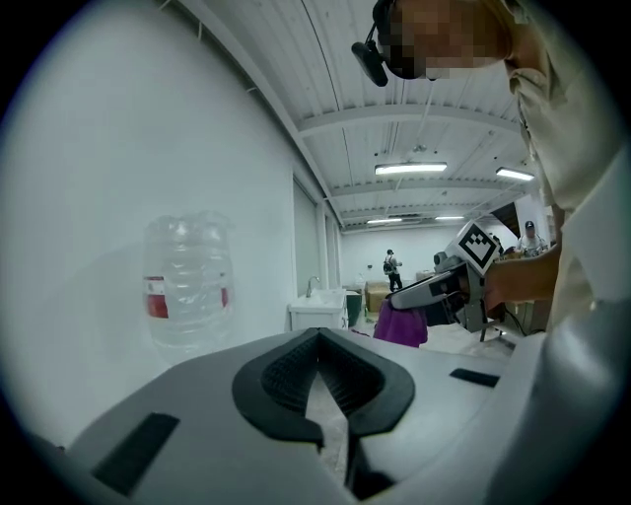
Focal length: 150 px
Query: How far from the camera would you say pixel [204, 340] is (m)? Return JSON.
Result: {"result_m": 0.30}
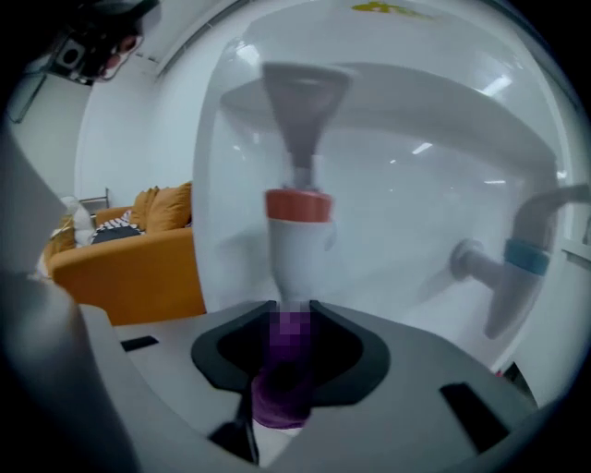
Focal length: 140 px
Query: How far from the camera would you say pixel [174, 293] is (m)? Return JSON.
Result: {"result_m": 0.38}
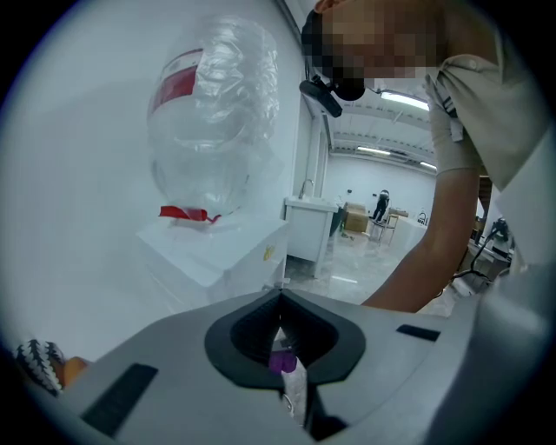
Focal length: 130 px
Query: How far from the camera would you say pixel [294, 114] is (m)? Return JSON.
Result: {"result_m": 1.17}
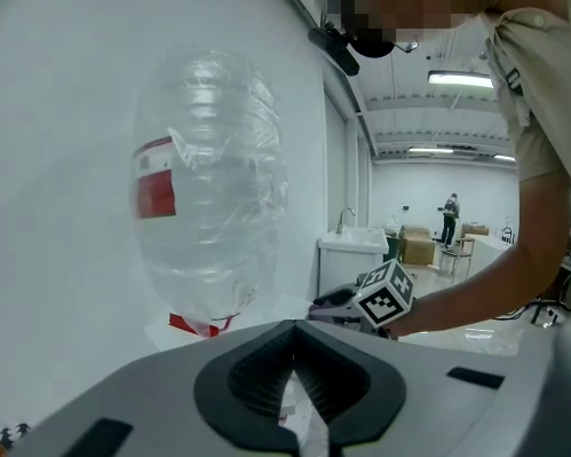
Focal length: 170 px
Query: How far from the camera would you say pixel [214, 233] is (m)? Return JSON.
Result: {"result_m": 0.21}
